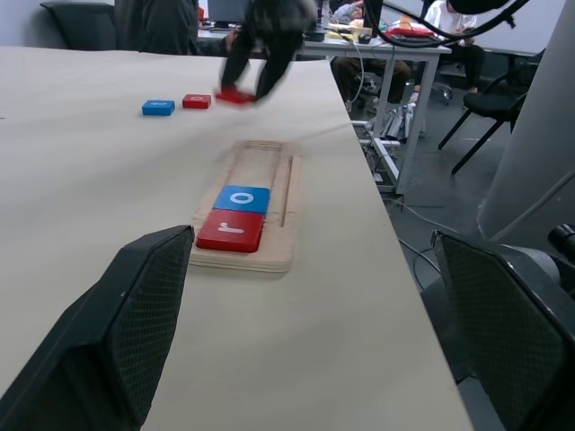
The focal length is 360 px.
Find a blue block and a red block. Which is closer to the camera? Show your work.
Blue block: pixel (236, 197), depth ≈ 21.4 cm
Red block: pixel (228, 231), depth ≈ 18.5 cm
Comparison: 18.5 < 21.4
Closer to the camera: red block
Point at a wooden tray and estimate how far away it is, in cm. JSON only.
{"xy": [256, 163], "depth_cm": 27.4}
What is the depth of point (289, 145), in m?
0.304
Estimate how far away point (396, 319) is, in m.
0.154
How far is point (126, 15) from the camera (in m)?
0.854
